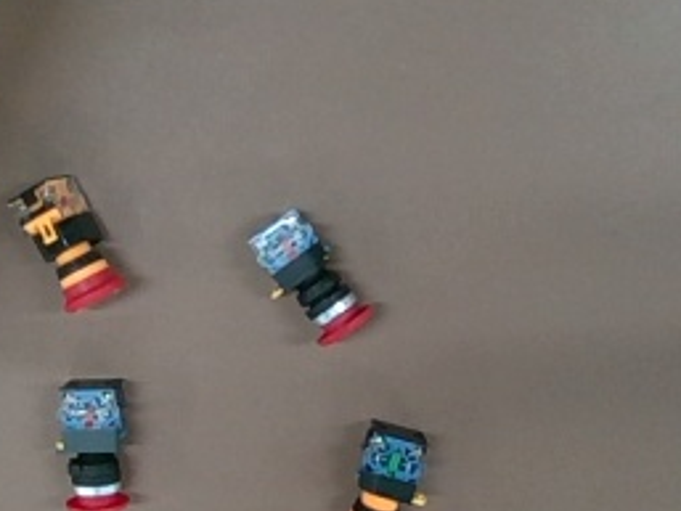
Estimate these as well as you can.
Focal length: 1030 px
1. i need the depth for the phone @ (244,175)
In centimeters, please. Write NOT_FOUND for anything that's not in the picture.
NOT_FOUND
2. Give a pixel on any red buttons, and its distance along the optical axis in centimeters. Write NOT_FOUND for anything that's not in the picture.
(385,493), 60.8 cm
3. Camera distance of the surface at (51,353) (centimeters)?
62.0 cm
